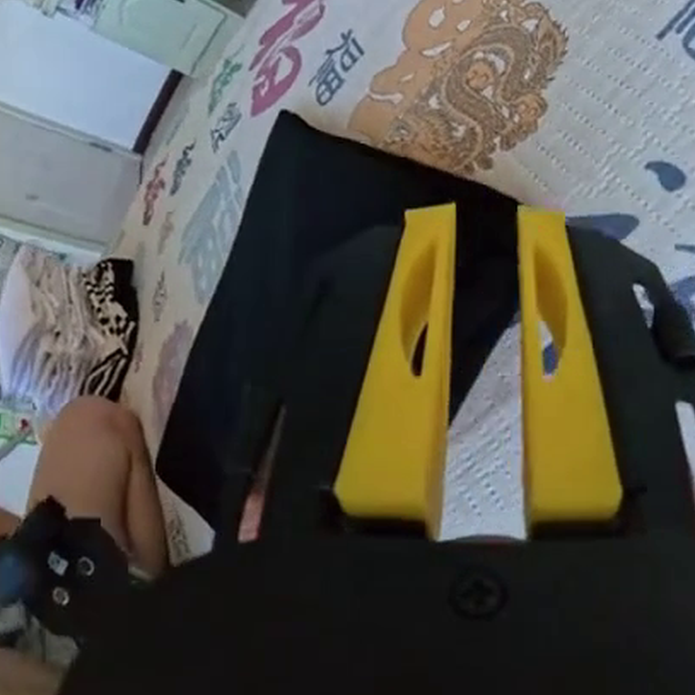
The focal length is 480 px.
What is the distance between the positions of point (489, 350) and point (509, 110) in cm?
12.4

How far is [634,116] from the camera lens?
16.1 cm

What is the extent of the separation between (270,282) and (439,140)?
171 millimetres

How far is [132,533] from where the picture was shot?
0.558m

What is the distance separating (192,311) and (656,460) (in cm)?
49.7

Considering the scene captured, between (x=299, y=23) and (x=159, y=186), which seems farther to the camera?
(x=159, y=186)

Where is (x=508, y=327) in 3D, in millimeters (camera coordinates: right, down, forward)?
(72, -8, 209)

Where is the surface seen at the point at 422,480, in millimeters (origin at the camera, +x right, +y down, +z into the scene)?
(10, 19, 68)

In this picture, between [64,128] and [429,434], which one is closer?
[429,434]

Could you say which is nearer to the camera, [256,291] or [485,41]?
[485,41]

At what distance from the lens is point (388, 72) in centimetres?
30.0

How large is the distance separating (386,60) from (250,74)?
273mm

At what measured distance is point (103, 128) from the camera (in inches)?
100.62

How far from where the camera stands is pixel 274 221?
0.367m

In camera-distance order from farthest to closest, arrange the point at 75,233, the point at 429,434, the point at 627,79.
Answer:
the point at 75,233 > the point at 627,79 > the point at 429,434

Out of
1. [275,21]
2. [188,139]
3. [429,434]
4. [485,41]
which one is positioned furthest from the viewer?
[188,139]

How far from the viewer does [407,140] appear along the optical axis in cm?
27.4

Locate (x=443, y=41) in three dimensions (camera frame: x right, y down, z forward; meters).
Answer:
(0.053, -0.193, 0.260)

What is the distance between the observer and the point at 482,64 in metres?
0.232

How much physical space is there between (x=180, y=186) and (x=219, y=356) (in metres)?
0.316

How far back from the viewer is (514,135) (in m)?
0.210

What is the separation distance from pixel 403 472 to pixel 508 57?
0.241 m

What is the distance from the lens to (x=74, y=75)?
2191 millimetres
